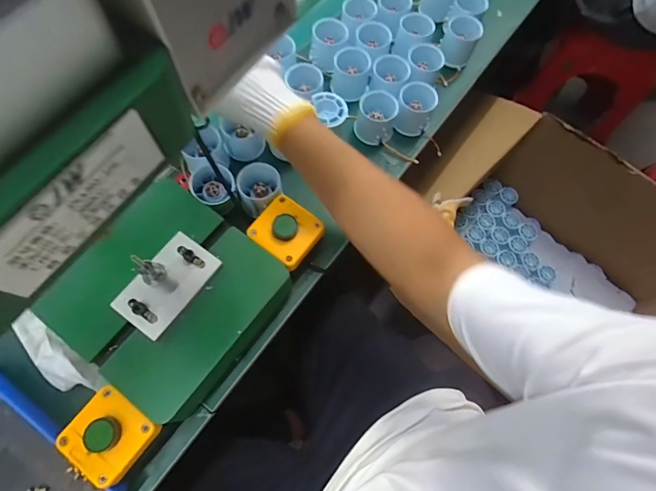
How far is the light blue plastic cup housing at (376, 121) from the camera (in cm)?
53.6
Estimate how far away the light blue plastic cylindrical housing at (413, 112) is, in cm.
54.6
